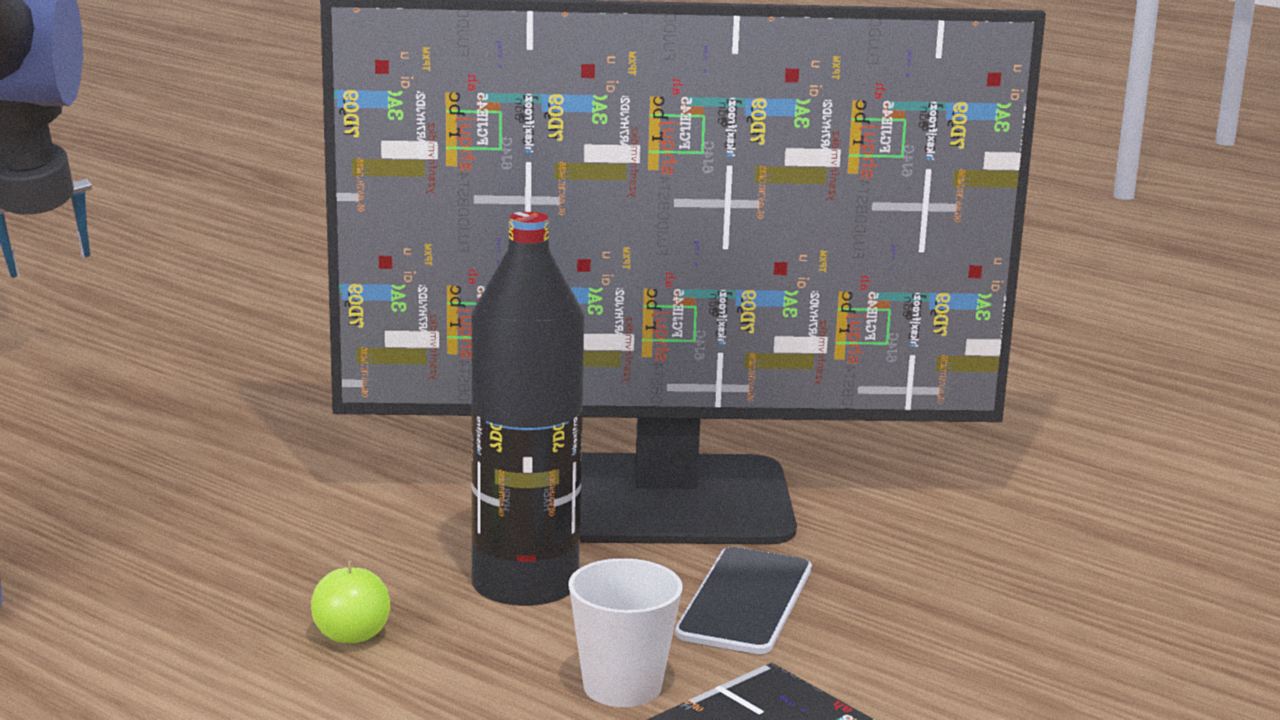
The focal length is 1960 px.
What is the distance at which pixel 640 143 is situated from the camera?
5.342 feet

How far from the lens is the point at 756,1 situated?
391.8 centimetres

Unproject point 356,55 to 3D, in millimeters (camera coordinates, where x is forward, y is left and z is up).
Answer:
(1592, 230, 247)

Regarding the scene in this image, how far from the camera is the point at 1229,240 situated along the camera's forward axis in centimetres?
253.1

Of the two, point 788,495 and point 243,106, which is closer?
point 788,495

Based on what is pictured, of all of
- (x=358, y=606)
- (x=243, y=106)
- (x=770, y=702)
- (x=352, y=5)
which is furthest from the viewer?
(x=243, y=106)

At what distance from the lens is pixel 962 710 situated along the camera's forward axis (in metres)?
1.440

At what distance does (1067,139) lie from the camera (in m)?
2.983

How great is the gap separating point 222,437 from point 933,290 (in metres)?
0.683

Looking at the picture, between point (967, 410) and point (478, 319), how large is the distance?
47.7 centimetres

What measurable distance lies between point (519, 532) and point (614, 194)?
30.1 centimetres

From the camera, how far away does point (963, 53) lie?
1.611 meters

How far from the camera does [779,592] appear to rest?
1584 millimetres

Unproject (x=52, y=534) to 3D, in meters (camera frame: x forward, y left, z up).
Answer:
(1.659, 0.497, -0.148)

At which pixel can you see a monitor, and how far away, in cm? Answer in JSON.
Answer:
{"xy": [684, 220], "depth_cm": 165.4}

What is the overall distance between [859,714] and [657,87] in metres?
0.549

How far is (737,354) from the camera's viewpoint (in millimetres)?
1701

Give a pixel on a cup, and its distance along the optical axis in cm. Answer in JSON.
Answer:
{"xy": [624, 637], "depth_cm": 139.8}

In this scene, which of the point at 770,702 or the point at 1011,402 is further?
the point at 1011,402
